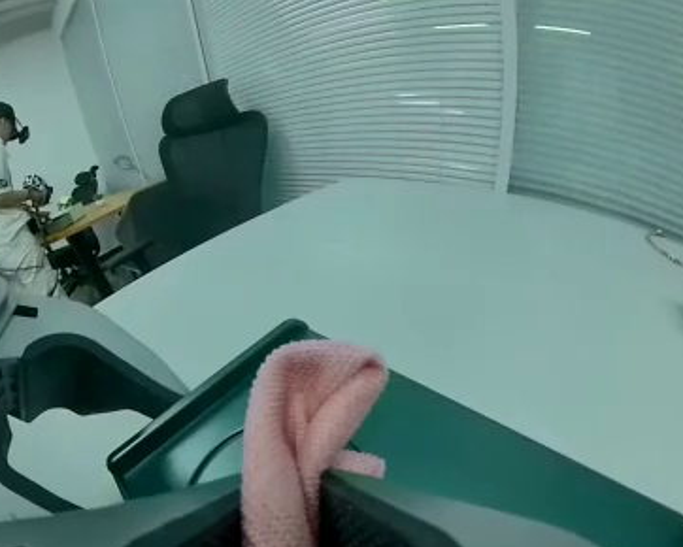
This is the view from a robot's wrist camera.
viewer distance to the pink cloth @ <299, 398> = 0.092 m
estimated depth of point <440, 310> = 0.286 m
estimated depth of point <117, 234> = 1.106 m
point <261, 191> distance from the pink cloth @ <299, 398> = 1.054 m
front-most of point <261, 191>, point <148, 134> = point <261, 191>
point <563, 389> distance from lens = 0.191 m
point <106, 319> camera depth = 0.119 m
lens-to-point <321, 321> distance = 0.281 m
